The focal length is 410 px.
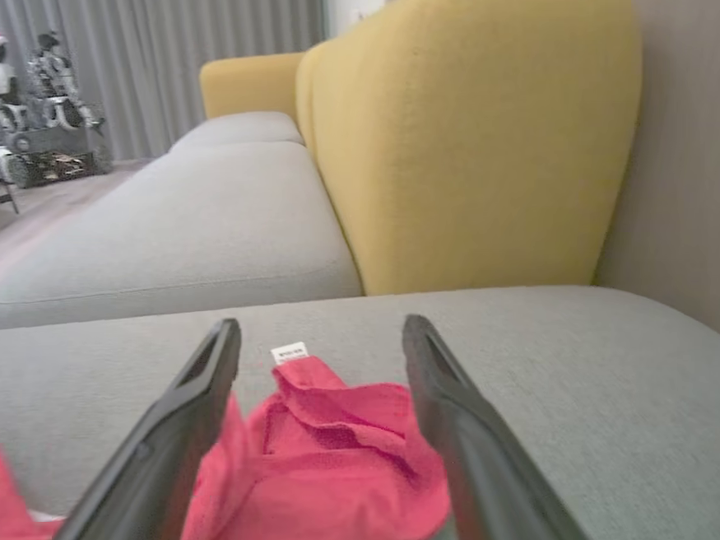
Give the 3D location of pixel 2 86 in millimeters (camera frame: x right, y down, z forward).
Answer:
(-2607, -1361, 2715)

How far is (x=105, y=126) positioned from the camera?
3081mm

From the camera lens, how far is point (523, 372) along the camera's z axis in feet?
1.01

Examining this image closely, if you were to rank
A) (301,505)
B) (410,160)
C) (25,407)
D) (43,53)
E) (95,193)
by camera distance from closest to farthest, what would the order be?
(301,505) → (25,407) → (410,160) → (95,193) → (43,53)

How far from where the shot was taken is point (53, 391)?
278 millimetres

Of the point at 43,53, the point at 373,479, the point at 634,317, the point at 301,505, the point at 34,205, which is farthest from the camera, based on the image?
the point at 43,53

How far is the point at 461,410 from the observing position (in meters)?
0.08

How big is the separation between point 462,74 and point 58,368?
47.5 cm

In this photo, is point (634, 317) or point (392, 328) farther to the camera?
point (634, 317)

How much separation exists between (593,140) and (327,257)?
35.8cm

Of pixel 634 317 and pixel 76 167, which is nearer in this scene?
pixel 634 317

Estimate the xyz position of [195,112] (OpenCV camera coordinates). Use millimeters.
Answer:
(-1390, -1333, 3378)

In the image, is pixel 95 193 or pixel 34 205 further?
pixel 95 193

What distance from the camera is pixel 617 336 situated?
36.2cm

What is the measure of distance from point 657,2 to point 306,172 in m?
0.76

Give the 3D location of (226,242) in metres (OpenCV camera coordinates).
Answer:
(-0.205, -0.043, 0.610)

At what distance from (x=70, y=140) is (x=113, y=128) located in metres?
0.51

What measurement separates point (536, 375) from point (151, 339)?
321mm

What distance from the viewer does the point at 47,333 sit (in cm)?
36.7

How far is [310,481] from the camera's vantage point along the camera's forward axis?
0.609 feet

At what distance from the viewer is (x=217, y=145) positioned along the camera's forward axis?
4.646 ft

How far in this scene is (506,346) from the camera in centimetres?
34.0

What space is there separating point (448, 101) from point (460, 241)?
0.16 meters
